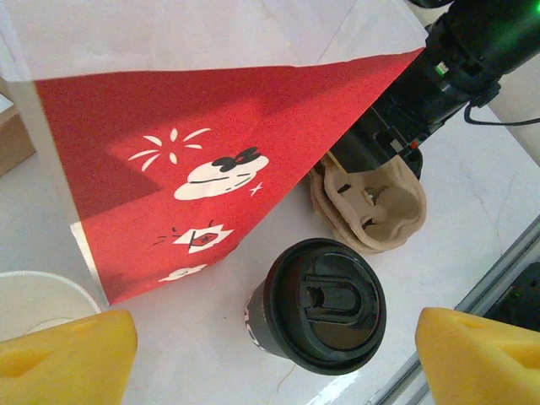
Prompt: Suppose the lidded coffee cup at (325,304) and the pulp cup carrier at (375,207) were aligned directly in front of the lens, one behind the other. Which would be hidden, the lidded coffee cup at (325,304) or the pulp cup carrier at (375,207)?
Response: the pulp cup carrier

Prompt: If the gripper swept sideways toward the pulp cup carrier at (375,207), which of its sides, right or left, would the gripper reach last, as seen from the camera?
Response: right

